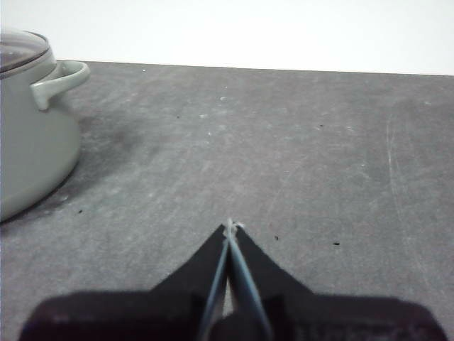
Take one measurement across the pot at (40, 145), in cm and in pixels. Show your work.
Physical span ≈ 17.2 cm
Opposite edges: (45, 38), (45, 195)
Span in pixels = 195 - 38 = 157 px
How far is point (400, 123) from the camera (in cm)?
48.2
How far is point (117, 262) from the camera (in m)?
0.267
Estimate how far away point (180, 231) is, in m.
0.298
